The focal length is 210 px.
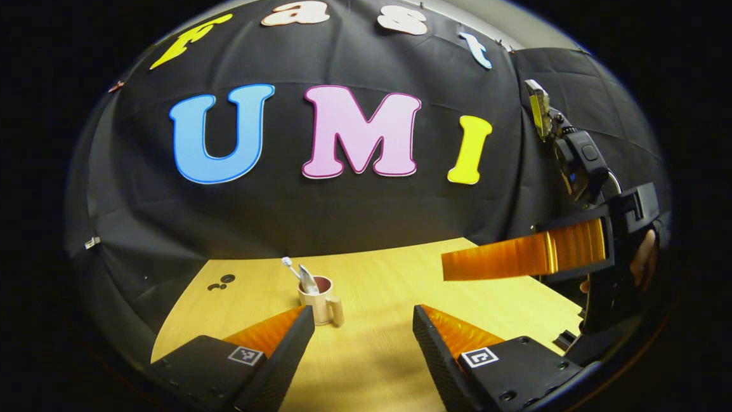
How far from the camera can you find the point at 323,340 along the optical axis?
1.042 ft

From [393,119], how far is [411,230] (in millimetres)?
453

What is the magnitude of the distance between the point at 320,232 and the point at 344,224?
0.281 ft

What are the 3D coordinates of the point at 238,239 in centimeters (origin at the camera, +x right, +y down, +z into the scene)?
(-43.4, 12.1, 58.3)

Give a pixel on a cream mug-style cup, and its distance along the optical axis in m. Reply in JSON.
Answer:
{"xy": [321, 303], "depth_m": 0.351}

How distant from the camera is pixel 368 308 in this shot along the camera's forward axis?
1.396ft

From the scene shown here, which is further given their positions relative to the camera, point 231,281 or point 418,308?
point 231,281

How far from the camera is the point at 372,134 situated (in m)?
0.59

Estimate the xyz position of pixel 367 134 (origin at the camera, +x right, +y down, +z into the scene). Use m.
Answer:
(0.005, -0.249, 0.586)

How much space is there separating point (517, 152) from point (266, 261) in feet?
4.03

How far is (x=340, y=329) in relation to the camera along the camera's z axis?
1.157 feet

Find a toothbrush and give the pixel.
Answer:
[289,263]

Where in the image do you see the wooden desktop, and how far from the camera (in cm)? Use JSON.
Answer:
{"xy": [373, 367], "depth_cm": 25.3}

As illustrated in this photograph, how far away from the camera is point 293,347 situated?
0.09 m

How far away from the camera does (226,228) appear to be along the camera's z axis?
550 millimetres

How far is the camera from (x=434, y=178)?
702 millimetres

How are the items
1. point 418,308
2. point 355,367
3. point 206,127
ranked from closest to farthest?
1. point 418,308
2. point 355,367
3. point 206,127

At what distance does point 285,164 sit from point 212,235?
378 mm

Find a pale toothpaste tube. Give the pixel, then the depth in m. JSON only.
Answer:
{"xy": [307, 280], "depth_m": 0.341}

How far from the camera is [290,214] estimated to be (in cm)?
60.3

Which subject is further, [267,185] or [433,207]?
[433,207]
